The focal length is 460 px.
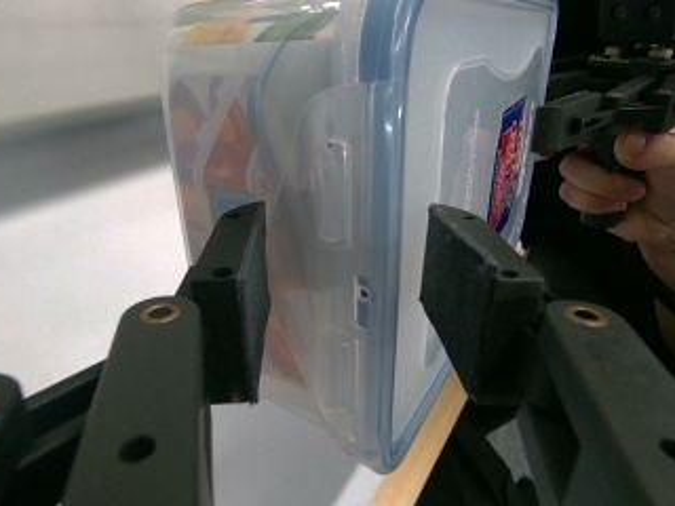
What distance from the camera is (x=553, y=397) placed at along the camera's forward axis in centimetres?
7.6

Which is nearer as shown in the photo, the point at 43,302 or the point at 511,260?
the point at 511,260

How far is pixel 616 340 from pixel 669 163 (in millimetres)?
246

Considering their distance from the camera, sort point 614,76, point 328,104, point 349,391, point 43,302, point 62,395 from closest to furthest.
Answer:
1. point 62,395
2. point 328,104
3. point 349,391
4. point 43,302
5. point 614,76

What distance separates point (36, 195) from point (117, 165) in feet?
0.164

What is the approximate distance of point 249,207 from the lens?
11.8 centimetres

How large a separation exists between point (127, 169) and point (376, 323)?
0.207 m

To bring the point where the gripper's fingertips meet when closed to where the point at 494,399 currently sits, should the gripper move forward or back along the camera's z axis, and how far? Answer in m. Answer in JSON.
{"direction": "back", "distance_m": 0.021}

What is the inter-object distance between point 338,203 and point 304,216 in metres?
0.015

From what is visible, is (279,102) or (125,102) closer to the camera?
(279,102)

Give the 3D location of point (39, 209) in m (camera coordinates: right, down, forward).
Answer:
(-0.149, -0.022, 0.220)

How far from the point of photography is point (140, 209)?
25.6 cm

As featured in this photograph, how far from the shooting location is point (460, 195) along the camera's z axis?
0.608ft

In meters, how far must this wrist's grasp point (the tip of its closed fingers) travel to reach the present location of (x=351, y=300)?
0.017

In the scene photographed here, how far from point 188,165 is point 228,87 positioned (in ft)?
0.115

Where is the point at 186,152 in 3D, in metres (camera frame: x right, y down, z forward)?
(-0.051, -0.034, 0.152)

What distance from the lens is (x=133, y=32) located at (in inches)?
12.29

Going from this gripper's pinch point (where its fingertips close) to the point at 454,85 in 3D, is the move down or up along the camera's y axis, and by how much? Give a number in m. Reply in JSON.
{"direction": "up", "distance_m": 0.059}

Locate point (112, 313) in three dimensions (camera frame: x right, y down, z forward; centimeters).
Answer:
(-10.9, 2.9, 21.6)

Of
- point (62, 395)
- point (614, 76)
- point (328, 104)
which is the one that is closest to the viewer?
point (62, 395)

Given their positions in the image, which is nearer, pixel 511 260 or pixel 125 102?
pixel 511 260

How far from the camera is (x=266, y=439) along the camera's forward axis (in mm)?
228

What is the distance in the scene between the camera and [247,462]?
0.709ft

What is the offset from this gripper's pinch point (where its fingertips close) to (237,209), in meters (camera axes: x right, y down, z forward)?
(-0.030, -0.013, 0.005)

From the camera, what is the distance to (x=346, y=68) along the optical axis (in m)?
0.102

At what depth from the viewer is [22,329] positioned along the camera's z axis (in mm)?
189

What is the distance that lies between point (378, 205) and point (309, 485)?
17.8 cm
